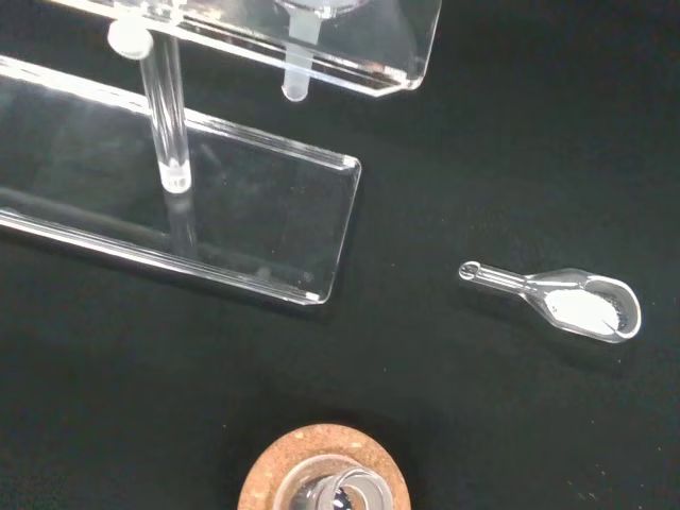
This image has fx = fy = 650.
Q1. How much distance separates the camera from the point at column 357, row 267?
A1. 36.8 centimetres

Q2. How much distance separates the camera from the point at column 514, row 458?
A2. 34.3 centimetres

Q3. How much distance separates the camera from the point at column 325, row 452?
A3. 30.0 centimetres

